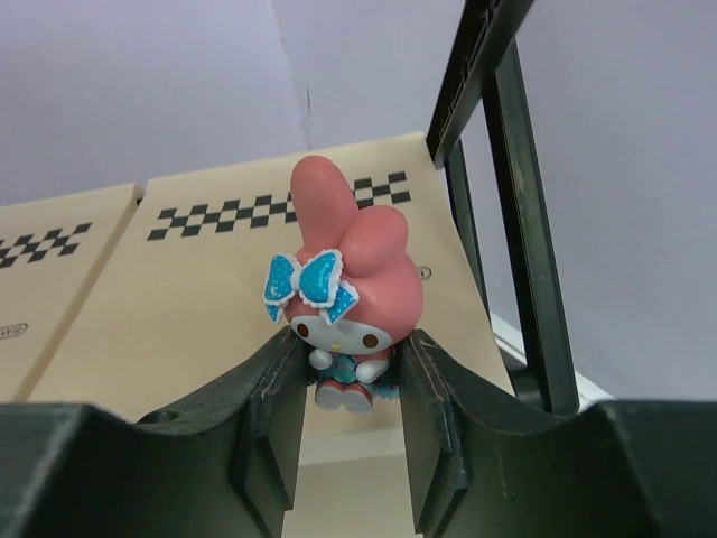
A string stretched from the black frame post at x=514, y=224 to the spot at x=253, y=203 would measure 0.19m.
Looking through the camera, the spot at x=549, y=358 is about 0.18m away.
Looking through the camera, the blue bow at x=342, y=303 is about 0.11m away.
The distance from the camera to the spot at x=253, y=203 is 0.31m.
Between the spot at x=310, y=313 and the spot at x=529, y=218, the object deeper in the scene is the spot at x=529, y=218.
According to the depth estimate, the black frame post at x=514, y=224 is 0.19m from the camera.
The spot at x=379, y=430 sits 0.17m from the camera.
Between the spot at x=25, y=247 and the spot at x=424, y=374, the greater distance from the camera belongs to the spot at x=25, y=247.
